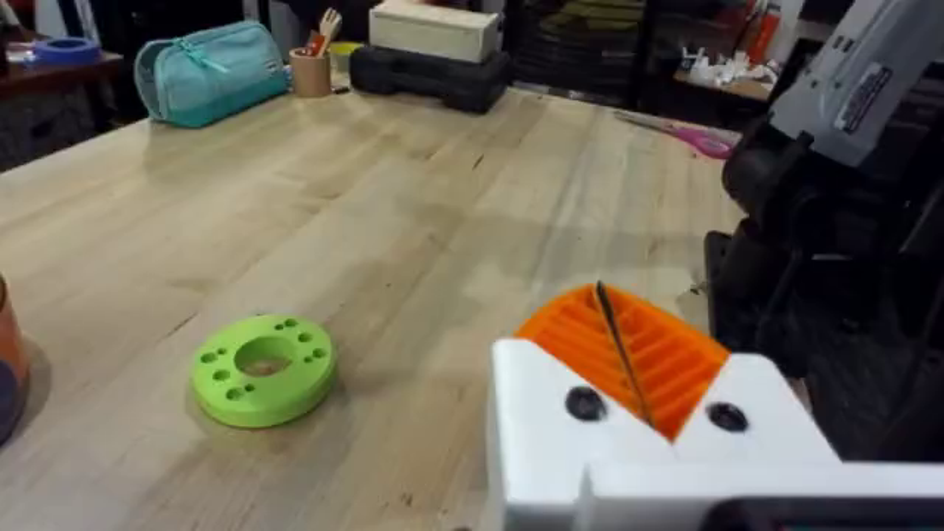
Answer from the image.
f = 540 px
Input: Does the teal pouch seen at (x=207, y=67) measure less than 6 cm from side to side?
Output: No.
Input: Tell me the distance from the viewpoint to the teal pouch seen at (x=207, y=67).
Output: Approximately 67.0 cm.
